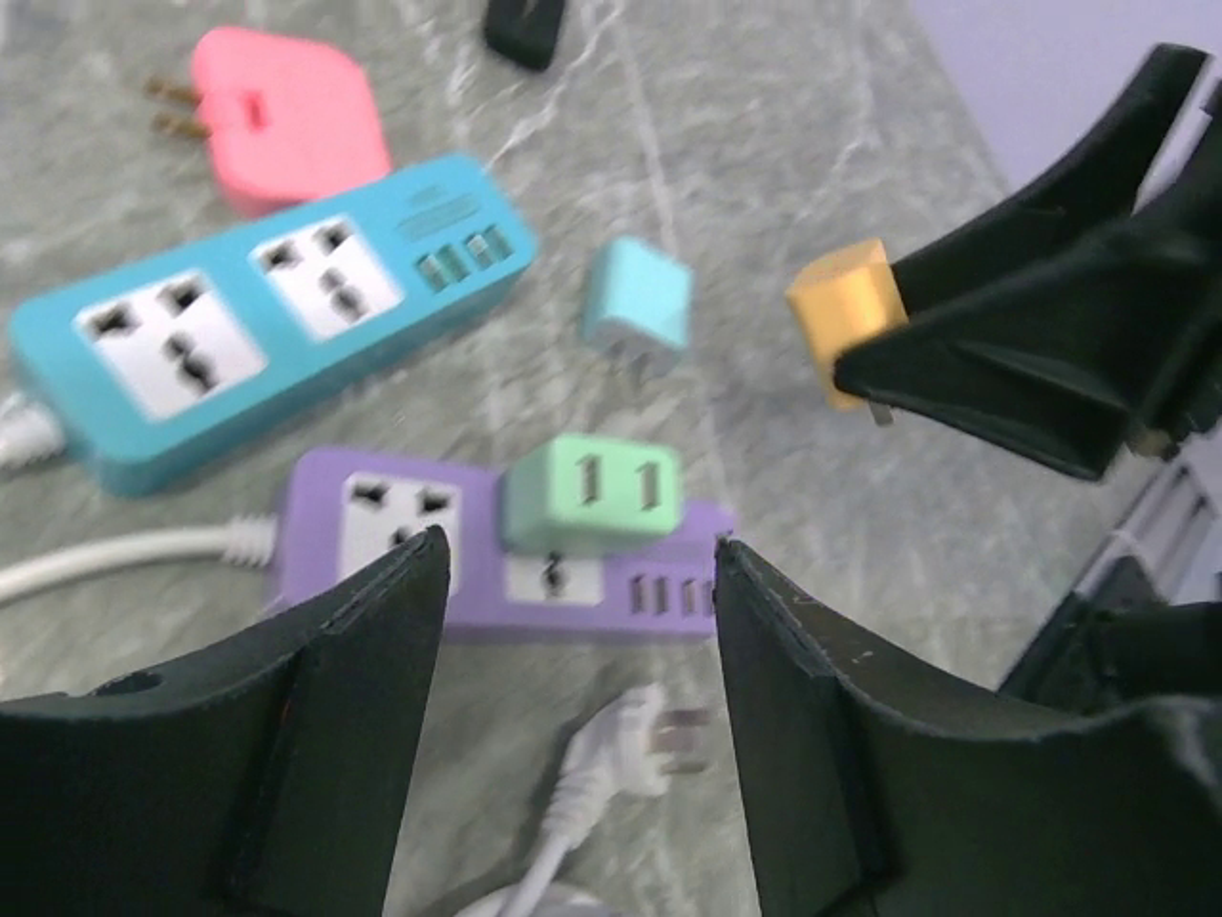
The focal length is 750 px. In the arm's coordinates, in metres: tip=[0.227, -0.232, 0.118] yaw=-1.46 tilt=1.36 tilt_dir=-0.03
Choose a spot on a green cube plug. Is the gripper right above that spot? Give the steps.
Green cube plug: at (587, 495)
Going straight down, the gripper lands at: (400, 643)
Error right in the image ≈ 0.021 m
Error up in the image ≈ 0.029 m
Image right, in the arm's axes = (cos(yaw), sin(yaw)) = (cos(-1.46), sin(-1.46)) = (0.111, -0.994)
Image up, in the arm's axes = (-sin(yaw), cos(yaw)) = (0.994, 0.111)
Move = error right × image right + error up × image up = 0.021 × (0.111, -0.994) + 0.029 × (0.994, 0.111) = (0.031, -0.018) m
Target = tip + move = (0.227, -0.232) + (0.031, -0.018) = (0.258, -0.250) m
Distance to move = √(0.031² + (-0.018)²) = 0.036 m
Lined up (within 0.02 m)? 0.036 ≥ 0.02, so no
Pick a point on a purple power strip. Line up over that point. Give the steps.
Purple power strip: at (354, 501)
Going straight down, the gripper lands at: (400, 643)
Error right in the image ≈ -0.028 m
Error up in the image ≈ 0.030 m
Image right, in the arm's axes = (cos(yaw), sin(yaw)) = (cos(-1.46), sin(-1.46)) = (0.111, -0.994)
Image up, in the arm's axes = (-sin(yaw), cos(yaw)) = (0.994, 0.111)
Move = error right × image right + error up × image up = -0.028 × (0.111, -0.994) + 0.030 × (0.994, 0.111) = (0.027, 0.031) m
Target = tip + move = (0.227, -0.232) + (0.027, 0.031) = (0.254, -0.201) m
Distance to move = √(0.027² + 0.031²) = 0.041 m
Lined up to begin with (within 0.02 m)? 0.041 ≥ 0.02, so no
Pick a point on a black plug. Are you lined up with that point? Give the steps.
Black plug: at (520, 27)
Going straight down, the gripper lands at: (400, 643)
Error right in the image ≈ 0.008 m
Error up in the image ≈ 0.264 m
Image right, in the arm's axes = (cos(yaw), sin(yaw)) = (cos(-1.46), sin(-1.46)) = (0.111, -0.994)
Image up, in the arm's axes = (-sin(yaw), cos(yaw)) = (0.994, 0.111)
Move = error right × image right + error up × image up = 0.008 × (0.111, -0.994) + 0.264 × (0.994, 0.111) = (0.263, 0.021) m
Target = tip + move = (0.227, -0.232) + (0.263, 0.021) = (0.490, -0.211) m
Distance to move = √(0.263² + 0.021²) = 0.264 m
Lined up (within 0.02 m)? 0.264 ≥ 0.02, so no
